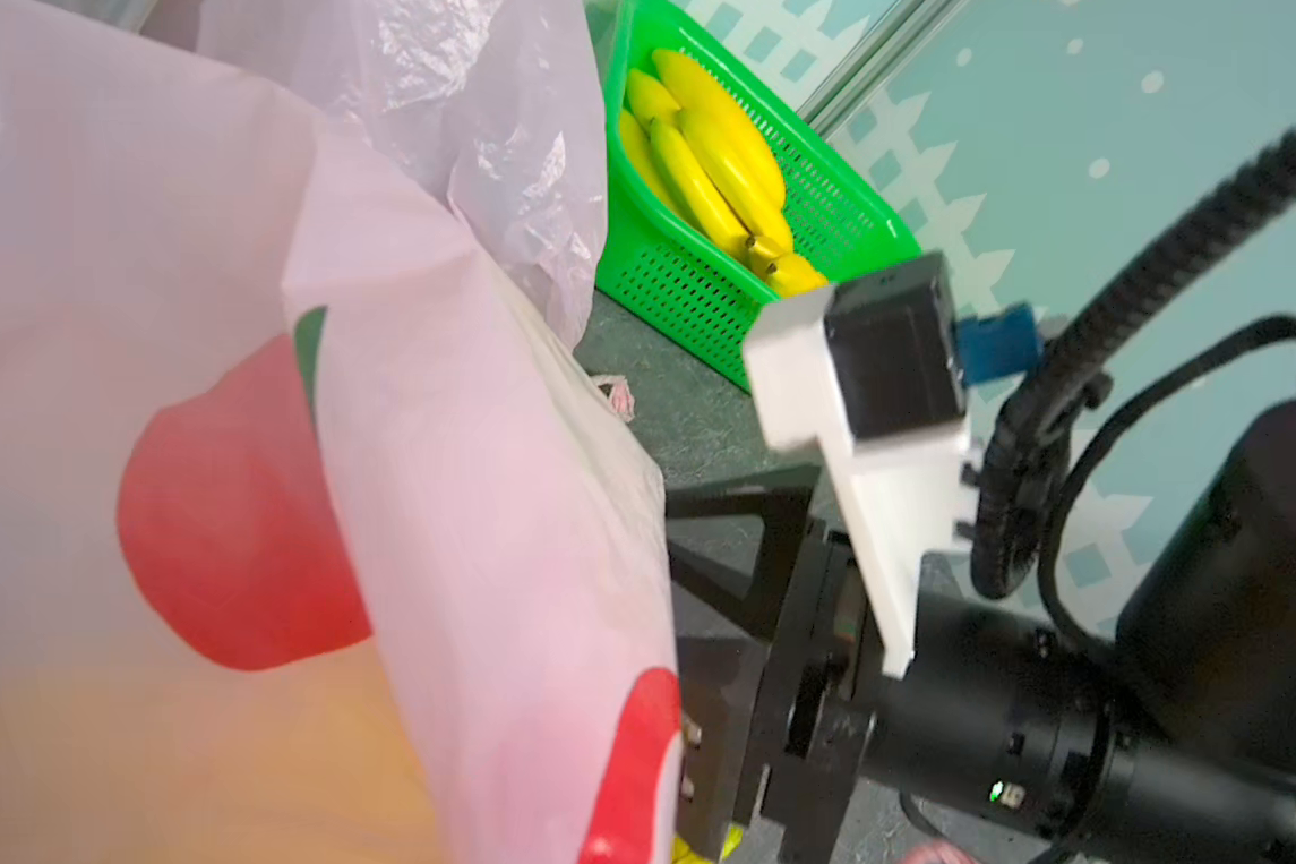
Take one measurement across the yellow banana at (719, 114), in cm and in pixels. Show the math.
Real size ≈ 14.3 cm
Edge pixels: (662, 50), (784, 186)
Size in pixels = √((784 - 662)² + (186 - 50)²) = 183 px
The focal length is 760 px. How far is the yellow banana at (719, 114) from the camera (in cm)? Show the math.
Depth = focal length × real size / size in pixels = 760 × 14.3 / 183 = 59.4 cm
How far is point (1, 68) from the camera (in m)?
0.118
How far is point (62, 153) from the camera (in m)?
0.120
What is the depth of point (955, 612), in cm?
21.8
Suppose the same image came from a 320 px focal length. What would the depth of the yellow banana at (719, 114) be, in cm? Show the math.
Depth = focal length × real size / size in pixels = 320 × 14.3 / 183 = 25.0 cm
